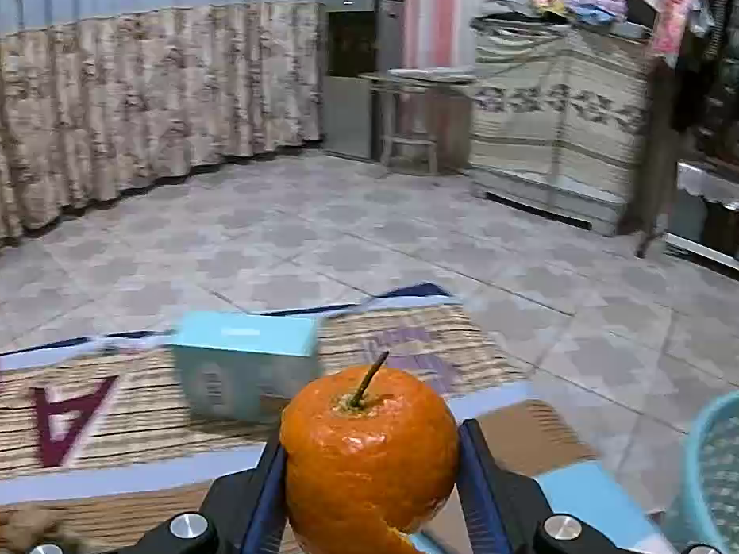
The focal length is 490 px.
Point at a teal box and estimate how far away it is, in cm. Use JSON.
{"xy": [239, 366], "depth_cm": 33.8}
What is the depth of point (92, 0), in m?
1.66
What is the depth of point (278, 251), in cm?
174.7
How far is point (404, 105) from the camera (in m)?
2.63
